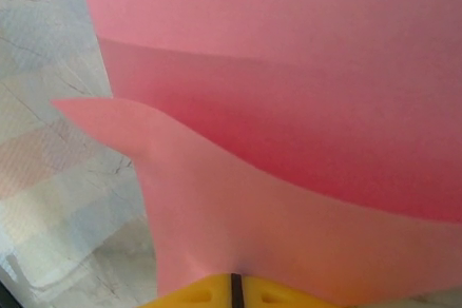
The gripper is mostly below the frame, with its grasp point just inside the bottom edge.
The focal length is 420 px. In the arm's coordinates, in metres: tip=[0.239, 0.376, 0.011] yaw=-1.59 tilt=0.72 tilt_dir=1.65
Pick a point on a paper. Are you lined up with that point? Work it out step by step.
Paper: at (323, 42)
Where the gripper would land, going straight down: (244, 291)
Error right in the image ≈ 0.014 m
Error up in the image ≈ 0.060 m
Image right, in the arm's axes = (cos(yaw), sin(yaw)) = (cos(-1.59), sin(-1.59)) = (-0.019, -1.000)
Image up, in the arm's axes = (-sin(yaw), cos(yaw)) = (1.000, -0.019)
Move = error right × image right + error up × image up = 0.014 × (-0.019, -1.000) + 0.060 × (1.000, -0.019) = (0.060, -0.015) m
New position = tip + move = (0.239, 0.376) + (0.060, -0.015) = (0.299, 0.361) m
Distance to move = √(0.060² + (-0.015)²) = 0.062 m
Lined up (within 0.02 m)? 0.062 ≥ 0.02, so no
